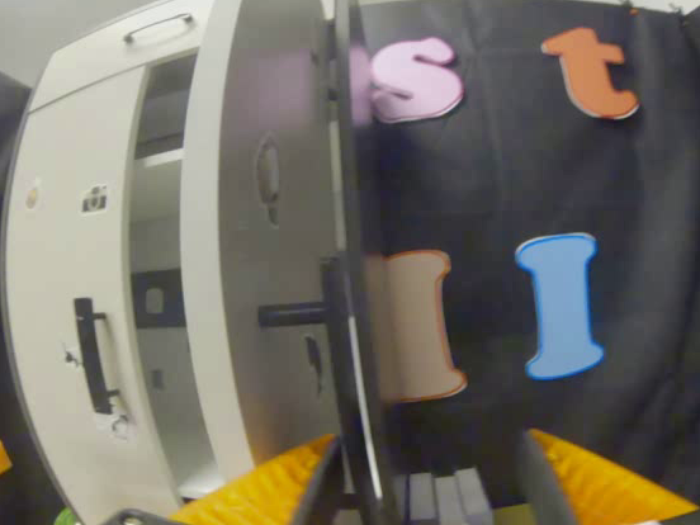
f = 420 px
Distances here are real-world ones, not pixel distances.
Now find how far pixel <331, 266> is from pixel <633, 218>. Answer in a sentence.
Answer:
I'd say 25.6 in.
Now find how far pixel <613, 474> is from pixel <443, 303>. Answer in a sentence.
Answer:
I'd say 22.4 in.
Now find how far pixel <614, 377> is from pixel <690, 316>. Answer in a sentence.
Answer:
I'd say 7.5 in.
